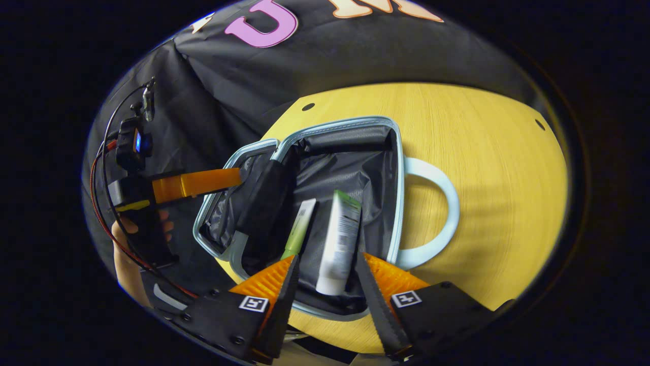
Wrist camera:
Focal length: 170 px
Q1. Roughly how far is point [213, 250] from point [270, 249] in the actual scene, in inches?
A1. 4.8 inches

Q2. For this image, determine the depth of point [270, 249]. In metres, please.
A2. 0.265 metres

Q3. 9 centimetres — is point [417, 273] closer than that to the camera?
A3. no

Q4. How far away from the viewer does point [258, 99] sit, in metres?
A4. 0.633 metres

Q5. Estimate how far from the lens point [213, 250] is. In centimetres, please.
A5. 23.7 centimetres

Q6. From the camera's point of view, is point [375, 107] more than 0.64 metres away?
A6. no

